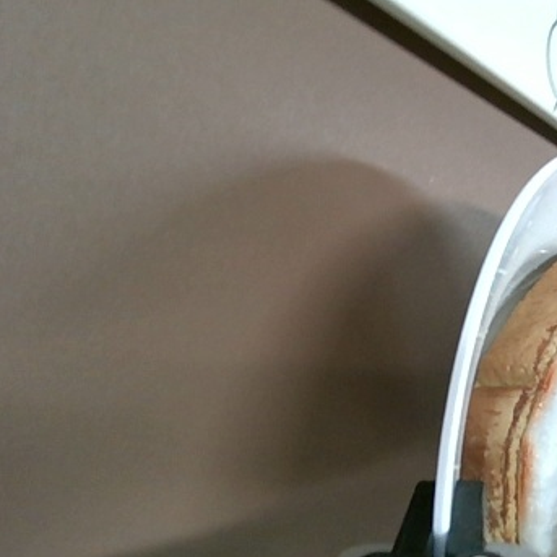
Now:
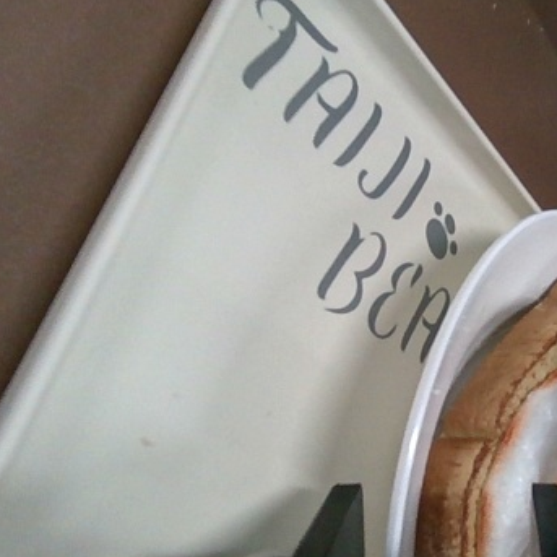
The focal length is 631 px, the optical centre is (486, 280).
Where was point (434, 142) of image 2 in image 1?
out of view
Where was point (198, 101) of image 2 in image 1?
out of view
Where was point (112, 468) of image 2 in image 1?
out of view
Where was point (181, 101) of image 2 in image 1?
out of view
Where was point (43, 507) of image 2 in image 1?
out of view
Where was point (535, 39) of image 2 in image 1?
out of view
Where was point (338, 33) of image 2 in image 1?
out of view
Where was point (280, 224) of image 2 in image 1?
out of view
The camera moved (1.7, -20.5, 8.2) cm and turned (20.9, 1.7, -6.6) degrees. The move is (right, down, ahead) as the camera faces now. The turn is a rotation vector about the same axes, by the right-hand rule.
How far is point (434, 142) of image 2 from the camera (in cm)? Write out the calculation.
Match in image 1: out of view, so can't triangulate
Depth by eye ≈ 22.2 cm
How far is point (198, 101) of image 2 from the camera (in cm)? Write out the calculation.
Match in image 1: out of view, so can't triangulate
Depth by eye ≈ 14.1 cm
